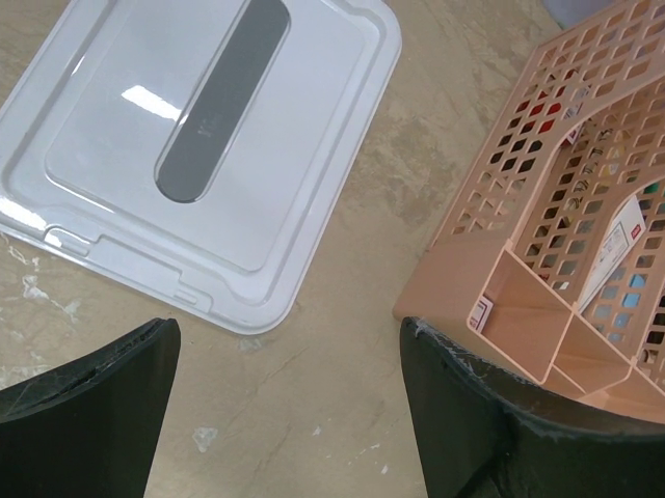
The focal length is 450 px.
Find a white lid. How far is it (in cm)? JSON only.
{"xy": [162, 160], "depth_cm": 29.1}
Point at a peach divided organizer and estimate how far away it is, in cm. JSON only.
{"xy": [617, 130], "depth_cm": 40.4}
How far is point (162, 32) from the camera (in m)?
0.30
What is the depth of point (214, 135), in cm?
30.5
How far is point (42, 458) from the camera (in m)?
0.07
